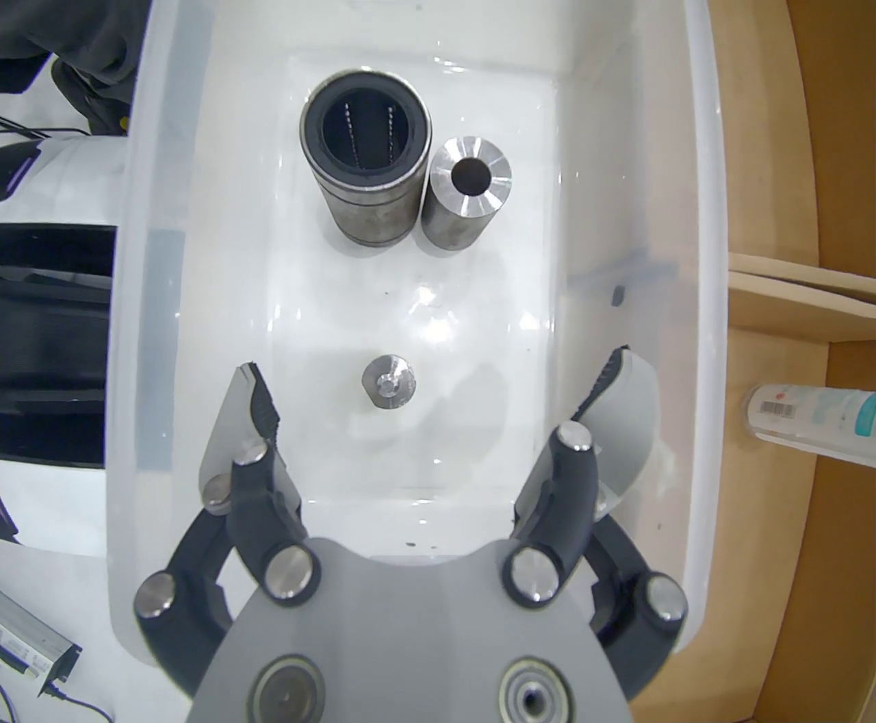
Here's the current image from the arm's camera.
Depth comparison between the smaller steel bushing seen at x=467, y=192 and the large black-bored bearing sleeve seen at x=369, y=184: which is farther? the smaller steel bushing
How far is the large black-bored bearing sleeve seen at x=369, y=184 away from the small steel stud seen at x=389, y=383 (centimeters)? 8.2 cm
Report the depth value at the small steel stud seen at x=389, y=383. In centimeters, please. 14.5 cm
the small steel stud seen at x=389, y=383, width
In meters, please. 0.023 m
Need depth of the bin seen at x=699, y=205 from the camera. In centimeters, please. 10.9 cm
